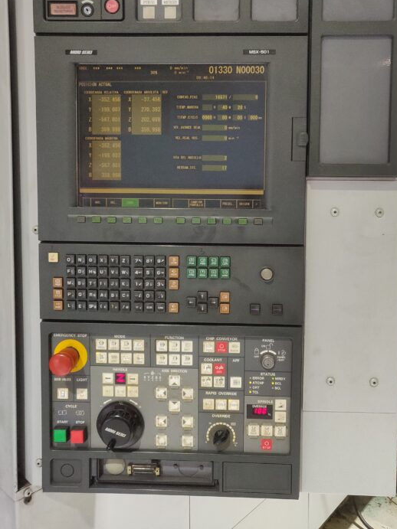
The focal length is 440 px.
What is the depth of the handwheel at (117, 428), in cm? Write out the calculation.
Edges: (120, 401), (120, 449)
True span ≈ 7.3 cm
Span in the image = 449 − 401 = 48 px
Depth = focal length × true span / span in the image = 440 × 7.3 / 48 = 66.9 cm
